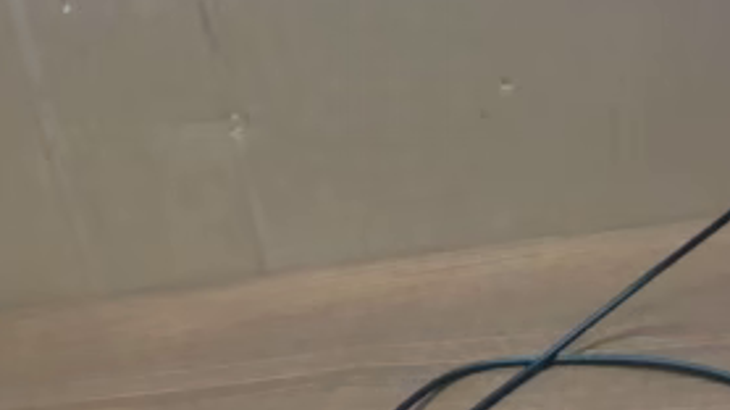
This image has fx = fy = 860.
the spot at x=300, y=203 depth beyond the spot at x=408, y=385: 163 mm
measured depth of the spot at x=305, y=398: 478 mm
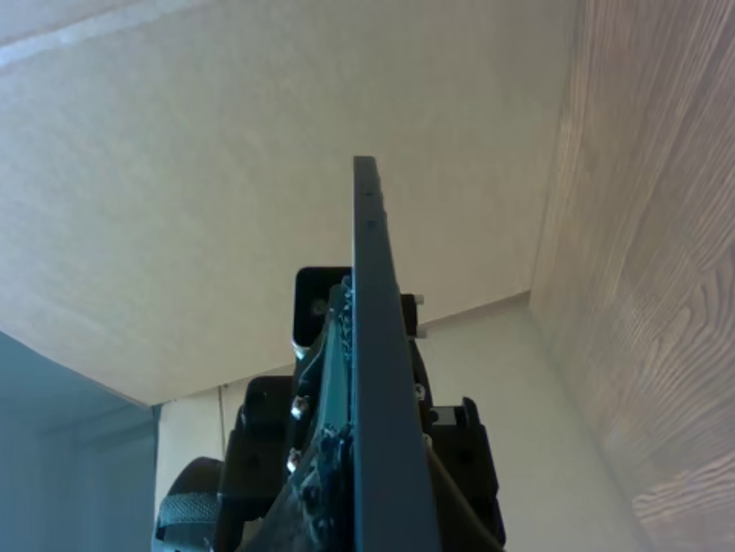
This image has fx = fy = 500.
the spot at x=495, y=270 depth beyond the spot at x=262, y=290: 115 mm
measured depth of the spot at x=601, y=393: 750 mm
